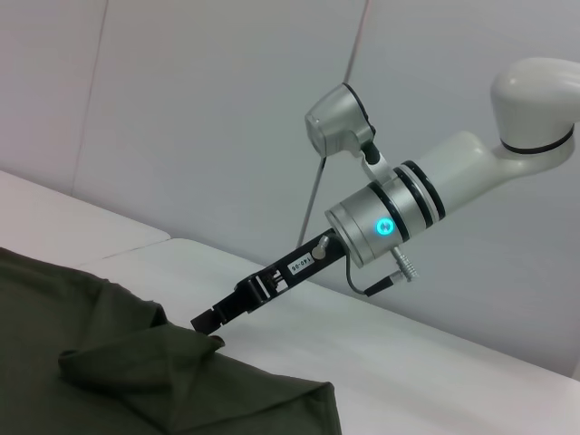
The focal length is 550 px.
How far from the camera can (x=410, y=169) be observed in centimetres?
46.2

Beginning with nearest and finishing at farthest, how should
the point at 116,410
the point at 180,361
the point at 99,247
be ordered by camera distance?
the point at 116,410
the point at 180,361
the point at 99,247

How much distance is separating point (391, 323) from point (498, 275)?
0.160 m

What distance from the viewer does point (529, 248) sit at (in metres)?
0.719

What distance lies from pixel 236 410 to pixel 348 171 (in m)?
0.440

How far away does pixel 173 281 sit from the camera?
64.6 cm

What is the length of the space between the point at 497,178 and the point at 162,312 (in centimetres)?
31.0

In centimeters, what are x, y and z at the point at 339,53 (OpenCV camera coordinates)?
(7.5, -22.9, 75.2)

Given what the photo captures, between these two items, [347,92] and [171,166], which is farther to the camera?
[171,166]

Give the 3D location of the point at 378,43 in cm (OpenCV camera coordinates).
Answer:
(12.5, -23.6, 73.3)

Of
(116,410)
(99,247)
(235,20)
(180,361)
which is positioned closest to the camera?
(116,410)

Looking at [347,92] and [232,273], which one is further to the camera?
[232,273]

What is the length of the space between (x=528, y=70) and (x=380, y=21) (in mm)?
360

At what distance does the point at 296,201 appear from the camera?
2.623 feet

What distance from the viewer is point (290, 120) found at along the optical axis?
78.5cm

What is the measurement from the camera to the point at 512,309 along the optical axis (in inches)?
28.87

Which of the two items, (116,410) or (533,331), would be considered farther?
(533,331)

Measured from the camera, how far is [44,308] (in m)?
0.489

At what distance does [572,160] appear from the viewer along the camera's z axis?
0.692 metres

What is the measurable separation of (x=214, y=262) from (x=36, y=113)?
0.403m

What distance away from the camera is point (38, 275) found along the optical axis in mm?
544

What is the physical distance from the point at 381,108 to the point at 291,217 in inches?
7.87

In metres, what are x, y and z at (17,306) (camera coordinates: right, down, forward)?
(-0.228, 0.073, 0.477)
